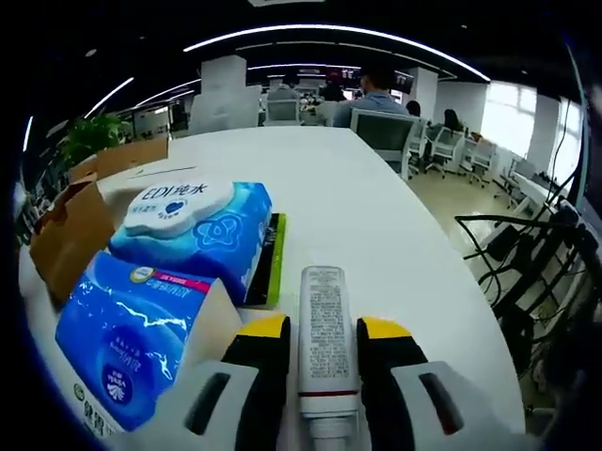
1. Compute the depth of the surface at (404, 184) in camera coordinates. Report lengths in millimetres. Just the number.
328
2. Which is closer: the surface at (191, 125), the surface at (223, 206)?
surface at (223, 206)
3. Measure the straight-line distance from the surface at (430, 92) to the surface at (234, 358). Report lengths in millimetres. Just the number.
5851
4. Compare the depth of the surface at (430, 92) and the surface at (457, 182). Which is farther?
surface at (430, 92)
5. Tell me which of the surface at (234, 358) and the surface at (238, 71) sits nearer to the lens.
surface at (234, 358)
6. How long would a straight line from the surface at (238, 71) to the surface at (404, 184) be, in millimetres? Just the number.
5888
